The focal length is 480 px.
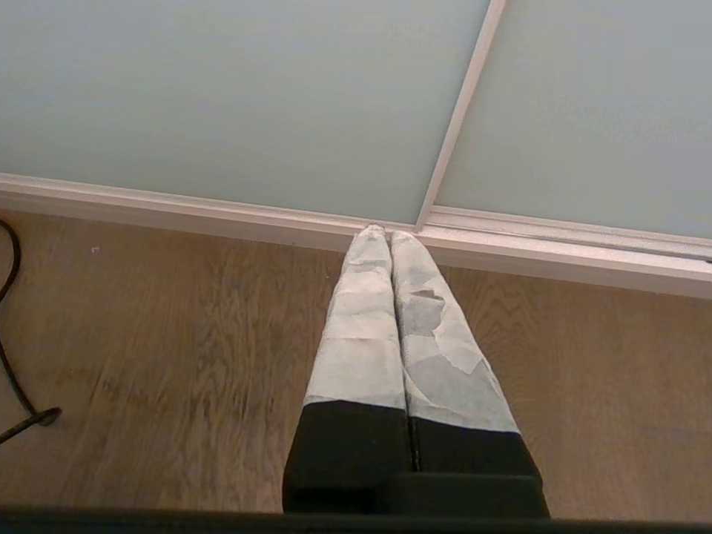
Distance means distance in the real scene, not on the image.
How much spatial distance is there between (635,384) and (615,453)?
113 millimetres

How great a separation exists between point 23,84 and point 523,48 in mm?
557

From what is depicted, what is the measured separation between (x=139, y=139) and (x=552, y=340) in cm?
66.7

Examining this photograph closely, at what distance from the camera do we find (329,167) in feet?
2.058

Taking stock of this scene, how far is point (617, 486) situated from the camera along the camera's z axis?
0.665 metres

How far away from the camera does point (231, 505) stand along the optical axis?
601 millimetres

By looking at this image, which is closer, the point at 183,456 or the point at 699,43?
the point at 699,43

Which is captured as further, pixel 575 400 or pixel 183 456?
pixel 575 400

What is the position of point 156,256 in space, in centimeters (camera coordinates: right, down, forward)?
(-32.3, -1.8, 75.9)

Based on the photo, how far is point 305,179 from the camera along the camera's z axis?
656 mm

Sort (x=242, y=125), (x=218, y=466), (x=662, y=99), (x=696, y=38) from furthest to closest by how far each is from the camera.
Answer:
(x=218, y=466) → (x=242, y=125) → (x=662, y=99) → (x=696, y=38)

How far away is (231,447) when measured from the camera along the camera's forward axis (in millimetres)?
643

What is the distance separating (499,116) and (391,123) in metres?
0.117

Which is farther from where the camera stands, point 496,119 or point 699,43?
point 496,119

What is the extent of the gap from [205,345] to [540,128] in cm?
53.4

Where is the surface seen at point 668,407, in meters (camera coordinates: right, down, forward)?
(0.468, 0.211, 0.722)

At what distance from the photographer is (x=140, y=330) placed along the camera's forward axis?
2.310 feet

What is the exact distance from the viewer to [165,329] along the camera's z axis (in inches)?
27.88

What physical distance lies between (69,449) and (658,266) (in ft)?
2.925

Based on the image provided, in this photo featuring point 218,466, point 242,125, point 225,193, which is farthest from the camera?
point 225,193

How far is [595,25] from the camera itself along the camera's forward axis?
0.420 metres

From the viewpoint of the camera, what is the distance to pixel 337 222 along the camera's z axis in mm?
733

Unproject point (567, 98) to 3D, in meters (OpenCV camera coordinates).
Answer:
(0.216, -0.173, 0.493)
